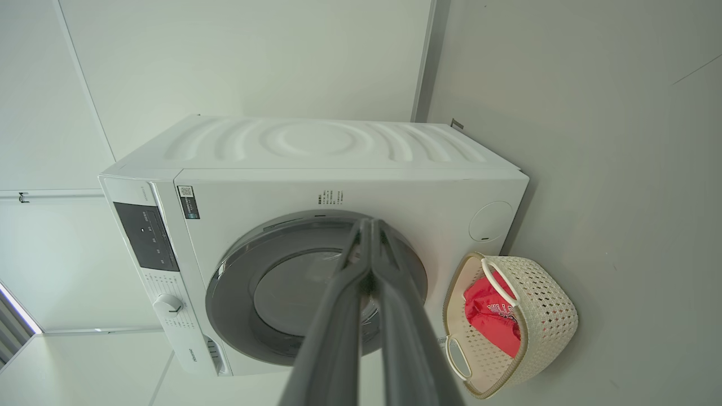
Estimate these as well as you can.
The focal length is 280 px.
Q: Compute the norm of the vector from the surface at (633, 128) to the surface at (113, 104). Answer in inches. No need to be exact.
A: 53
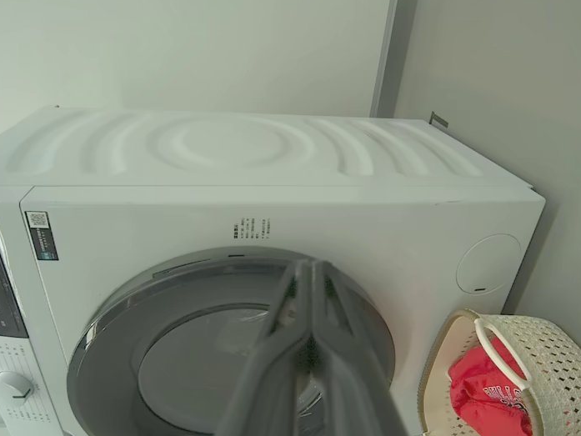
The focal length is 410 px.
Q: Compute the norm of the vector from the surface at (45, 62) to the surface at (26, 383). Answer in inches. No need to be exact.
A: 28
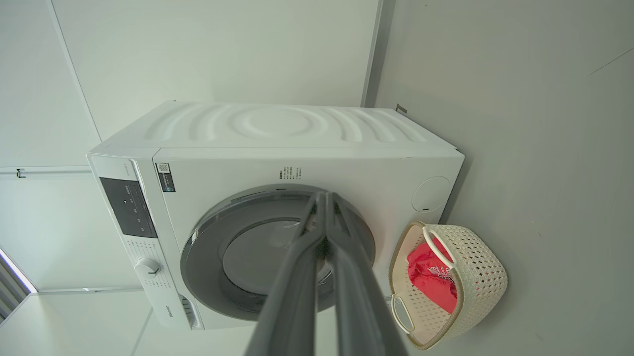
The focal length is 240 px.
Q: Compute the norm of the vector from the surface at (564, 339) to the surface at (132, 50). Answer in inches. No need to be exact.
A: 54
